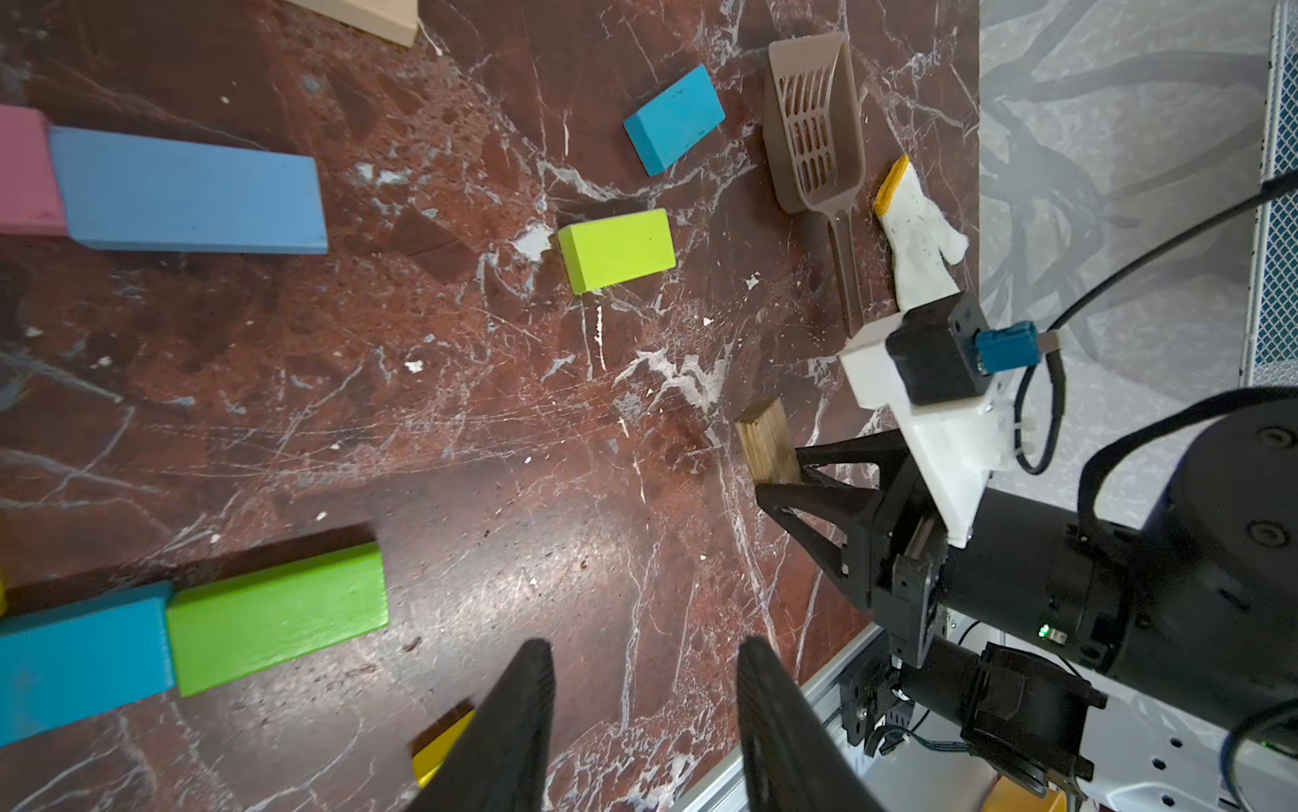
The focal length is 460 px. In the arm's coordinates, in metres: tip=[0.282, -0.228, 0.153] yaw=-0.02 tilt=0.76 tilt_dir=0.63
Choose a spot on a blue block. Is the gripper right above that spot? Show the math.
Blue block: at (151, 193)
Spot straight below the gripper: (461, 512)
Gap right in the image ≈ -0.091 m
Gap up in the image ≈ 0.109 m
Image right, in the arm's axes = (cos(yaw), sin(yaw)) = (cos(-0.02), sin(-0.02)) = (1.000, -0.020)
Image up, in the arm's axes = (-sin(yaw), cos(yaw)) = (0.020, 1.000)
Move = gap right × image right + gap up × image up = -0.091 × (1.000, -0.020) + 0.109 × (0.020, 1.000) = (-0.089, 0.111) m
Target = tip + move = (0.282, -0.228) + (-0.089, 0.111) = (0.193, -0.117) m
Distance to move = √((-0.089)² + 0.111²) = 0.142 m
Lined up (within 0.02 m)? 0.142 ≥ 0.02, so no
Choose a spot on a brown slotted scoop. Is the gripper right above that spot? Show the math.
Brown slotted scoop: at (813, 108)
Spot straight below the gripper: (461, 512)
Gap right in the image ≈ 0.251 m
Gap up in the image ≈ 0.244 m
Image right, in the arm's axes = (cos(yaw), sin(yaw)) = (cos(-0.02), sin(-0.02)) = (1.000, -0.020)
Image up, in the arm's axes = (-sin(yaw), cos(yaw)) = (0.020, 1.000)
Move = gap right × image right + gap up × image up = 0.251 × (1.000, -0.020) + 0.244 × (0.020, 1.000) = (0.256, 0.239) m
Target = tip + move = (0.282, -0.228) + (0.256, 0.239) = (0.538, 0.011) m
Distance to move = √(0.256² + 0.239²) = 0.350 m
Lined up (within 0.02 m)? 0.350 ≥ 0.02, so no
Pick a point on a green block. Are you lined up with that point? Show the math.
Green block: at (250, 621)
Spot straight below the gripper: (461, 512)
Gap right in the image ≈ -0.073 m
Gap up in the image ≈ -0.021 m
Image right, in the arm's axes = (cos(yaw), sin(yaw)) = (cos(-0.02), sin(-0.02)) = (1.000, -0.020)
Image up, in the arm's axes = (-sin(yaw), cos(yaw)) = (0.020, 1.000)
Move = gap right × image right + gap up × image up = -0.073 × (1.000, -0.020) + (-0.021) × (0.020, 1.000) = (-0.073, -0.020) m
Target = tip + move = (0.282, -0.228) + (-0.073, -0.020) = (0.209, -0.248) m
Distance to move = √((-0.073)² + (-0.020)²) = 0.076 m
Lined up (within 0.02 m)? 0.076 ≥ 0.02, so no
